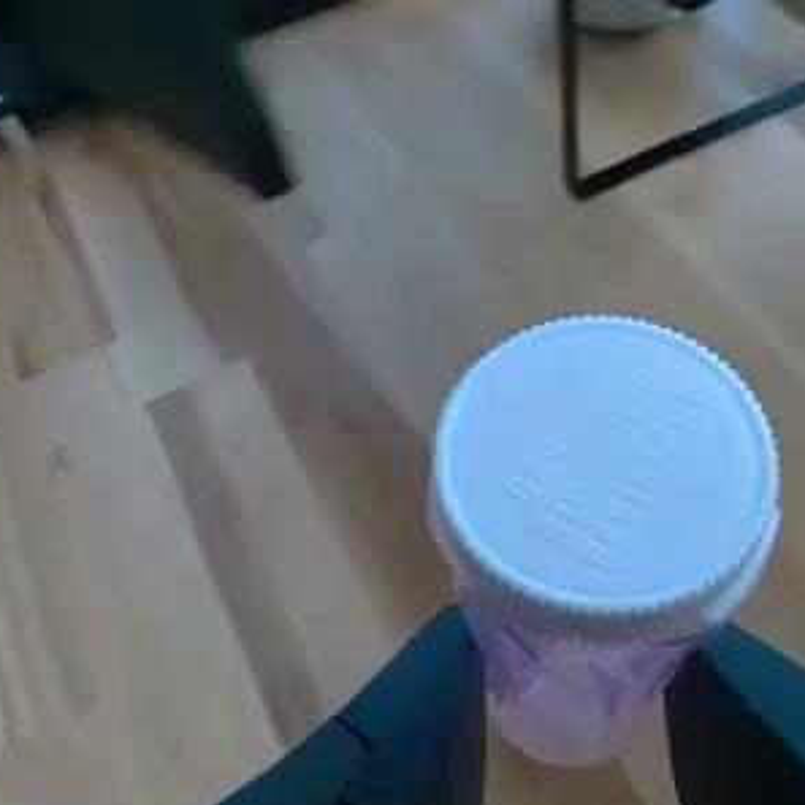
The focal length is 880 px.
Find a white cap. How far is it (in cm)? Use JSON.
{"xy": [603, 470], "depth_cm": 6.7}
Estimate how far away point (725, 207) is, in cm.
37.6
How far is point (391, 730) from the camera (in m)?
0.072
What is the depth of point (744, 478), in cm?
6.7
